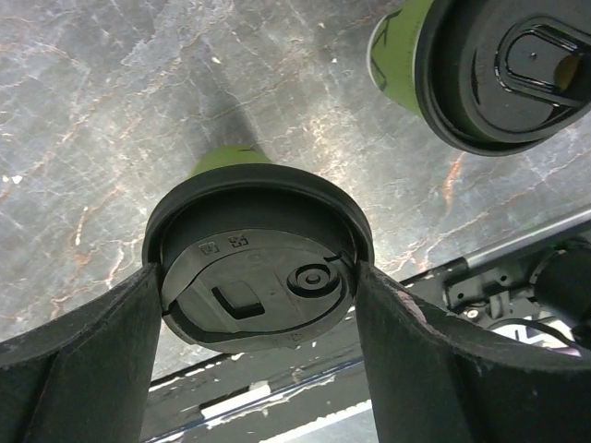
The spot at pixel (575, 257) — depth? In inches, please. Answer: 13.6 inches
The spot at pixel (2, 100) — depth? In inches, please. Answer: 9.6 inches
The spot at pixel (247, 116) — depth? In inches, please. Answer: 10.9 inches
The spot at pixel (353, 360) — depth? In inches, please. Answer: 15.1 inches
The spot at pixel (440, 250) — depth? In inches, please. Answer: 13.9 inches
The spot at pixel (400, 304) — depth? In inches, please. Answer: 4.1 inches
